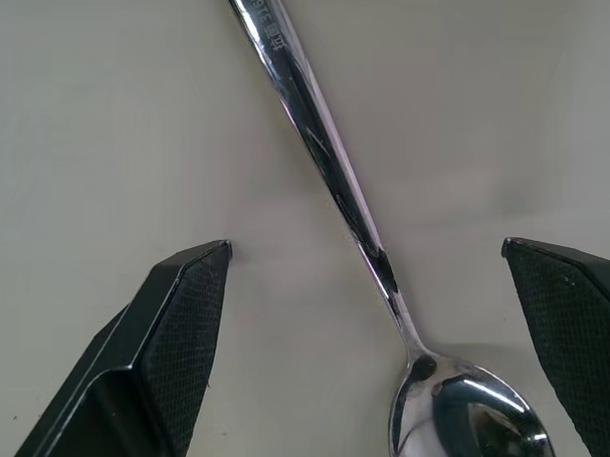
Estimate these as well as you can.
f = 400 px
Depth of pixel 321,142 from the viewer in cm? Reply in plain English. Pixel 321,142 sits about 10.3 cm away.
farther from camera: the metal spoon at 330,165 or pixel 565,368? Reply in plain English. The farther one is the metal spoon at 330,165.
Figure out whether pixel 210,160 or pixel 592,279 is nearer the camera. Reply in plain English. Pixel 592,279 sits closer.
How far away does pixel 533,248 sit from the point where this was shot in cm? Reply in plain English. Depth: 9.0 cm.
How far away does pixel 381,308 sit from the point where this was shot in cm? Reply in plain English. Around 11.4 cm.
